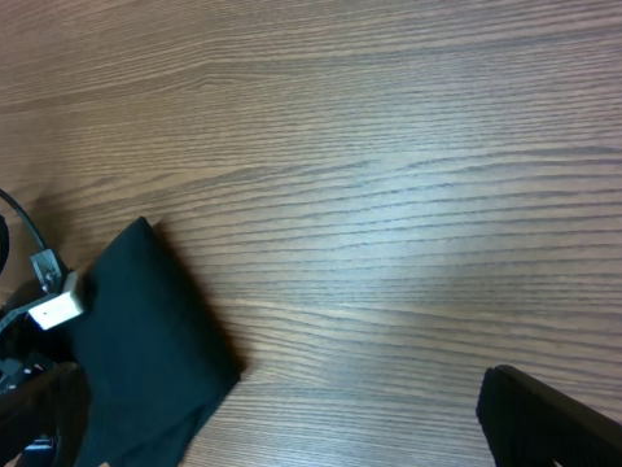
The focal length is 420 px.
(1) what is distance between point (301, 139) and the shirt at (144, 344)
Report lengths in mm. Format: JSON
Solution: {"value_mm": 230}
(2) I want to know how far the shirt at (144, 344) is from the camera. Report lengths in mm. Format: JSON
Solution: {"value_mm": 368}
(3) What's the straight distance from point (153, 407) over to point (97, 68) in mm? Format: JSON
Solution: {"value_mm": 347}
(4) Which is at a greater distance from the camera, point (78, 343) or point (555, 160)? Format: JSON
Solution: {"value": "point (78, 343)"}
